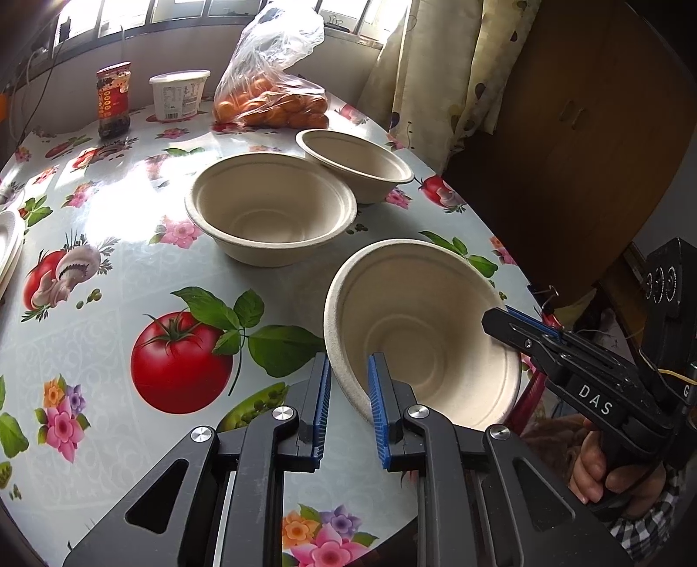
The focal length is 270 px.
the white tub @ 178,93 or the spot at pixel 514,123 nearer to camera white tub @ 178,93
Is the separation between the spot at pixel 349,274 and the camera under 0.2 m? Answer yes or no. Yes.
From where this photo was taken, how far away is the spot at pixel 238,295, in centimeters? 18
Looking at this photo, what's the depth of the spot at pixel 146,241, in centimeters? 18
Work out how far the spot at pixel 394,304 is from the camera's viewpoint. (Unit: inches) 7
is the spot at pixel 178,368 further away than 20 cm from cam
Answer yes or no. No.
